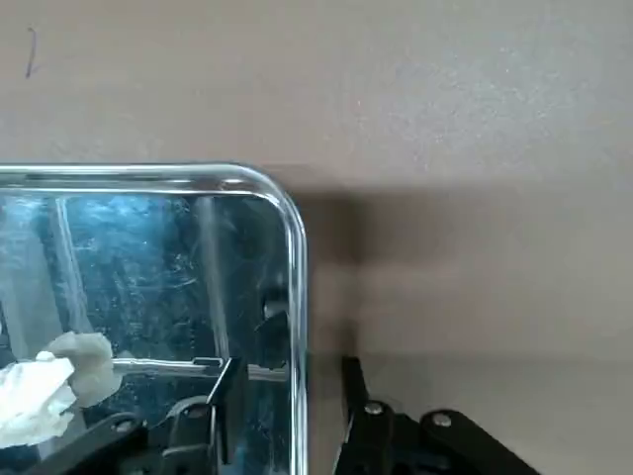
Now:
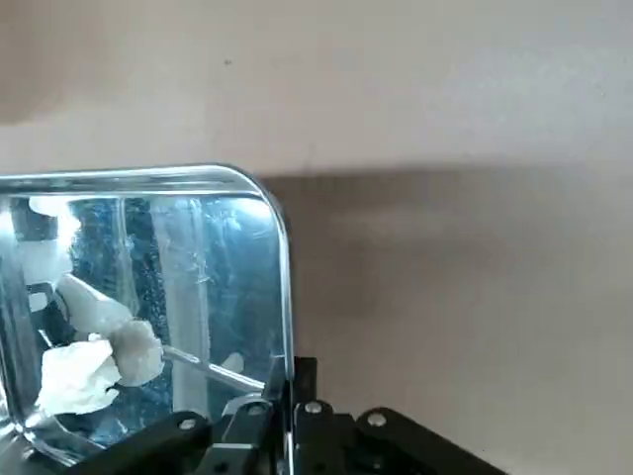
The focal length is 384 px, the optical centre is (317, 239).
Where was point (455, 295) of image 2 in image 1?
[289, 279]
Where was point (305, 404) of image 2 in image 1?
on the gripper
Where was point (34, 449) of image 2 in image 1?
out of view
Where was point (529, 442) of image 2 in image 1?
out of view
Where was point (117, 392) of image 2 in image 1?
moved
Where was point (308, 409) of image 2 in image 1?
on the gripper
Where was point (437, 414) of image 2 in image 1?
out of view
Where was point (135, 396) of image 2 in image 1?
moved
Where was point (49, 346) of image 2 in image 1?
out of view
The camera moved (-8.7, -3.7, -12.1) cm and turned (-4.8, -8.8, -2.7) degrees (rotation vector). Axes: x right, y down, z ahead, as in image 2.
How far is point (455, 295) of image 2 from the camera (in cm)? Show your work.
Same point in image 1: (289, 279)
Lens distortion: small
Without the rotation = (289, 279) rotated by (4.8, 8.8, 2.7) degrees = (347, 247)
Disparity in x = 347 - 455 = -108 px
Pixels from centre = 347 - 317 = 30 px
Depth = (focal length × move right - pixels from centre × move ahead) / disparity = (384 × (-8.7) - 30 × (-12.1)) / (-108) = (-3340.8 - (-363)) / (-108) = -2977.8 / (-108) = 27.6 cm
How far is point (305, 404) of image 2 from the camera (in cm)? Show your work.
Same point in image 1: it moves with the camera, so can't triangulate
Depth ≈ 11.1 cm
